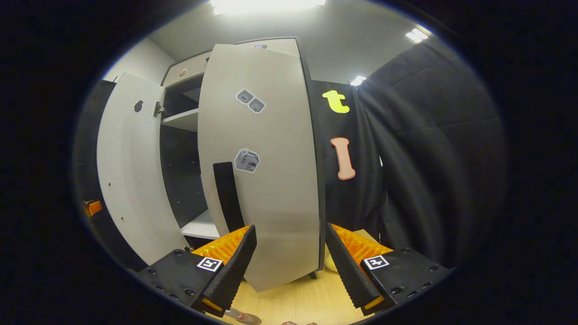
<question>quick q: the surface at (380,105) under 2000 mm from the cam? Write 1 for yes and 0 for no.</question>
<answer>1</answer>
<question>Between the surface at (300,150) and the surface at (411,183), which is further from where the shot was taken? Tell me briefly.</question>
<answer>the surface at (411,183)</answer>
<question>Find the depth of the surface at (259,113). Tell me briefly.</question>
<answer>I'd say 280 mm.</answer>
